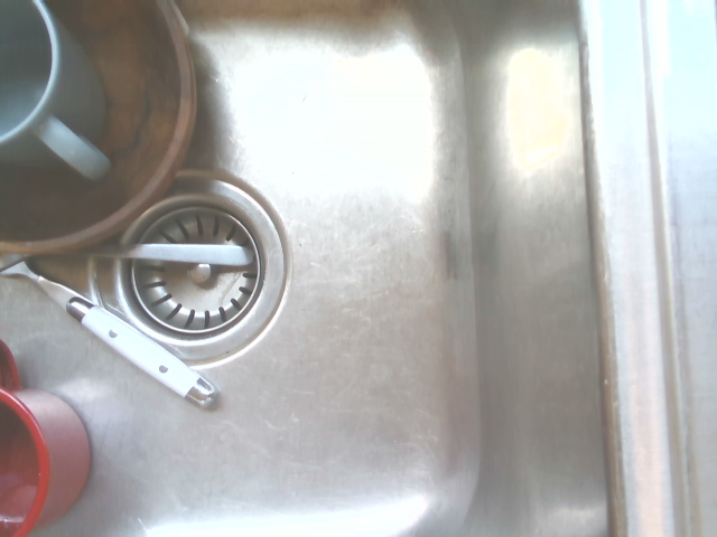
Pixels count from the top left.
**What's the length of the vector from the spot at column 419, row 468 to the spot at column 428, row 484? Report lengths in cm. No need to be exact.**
about 1 cm

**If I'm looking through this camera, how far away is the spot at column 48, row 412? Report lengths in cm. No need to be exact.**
about 37 cm

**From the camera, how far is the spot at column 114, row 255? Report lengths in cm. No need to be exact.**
about 40 cm

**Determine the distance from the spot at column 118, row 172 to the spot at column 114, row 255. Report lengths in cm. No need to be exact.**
about 5 cm

